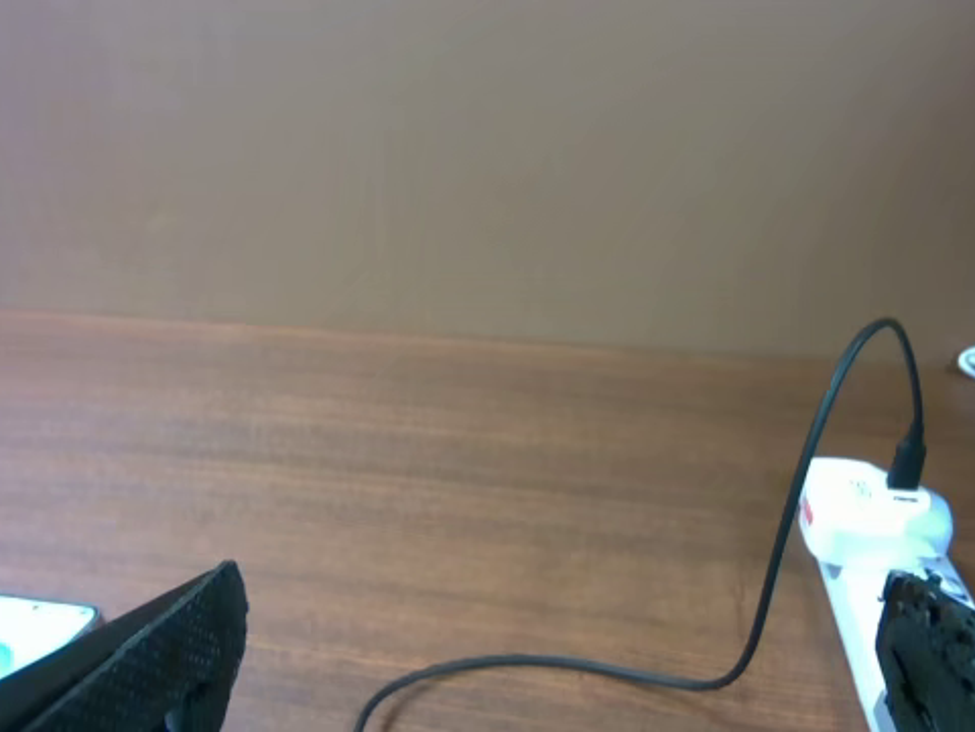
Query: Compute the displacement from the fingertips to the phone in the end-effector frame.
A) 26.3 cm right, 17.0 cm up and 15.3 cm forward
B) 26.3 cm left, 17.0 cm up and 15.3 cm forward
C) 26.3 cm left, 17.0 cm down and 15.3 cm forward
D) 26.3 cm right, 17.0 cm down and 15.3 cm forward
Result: C
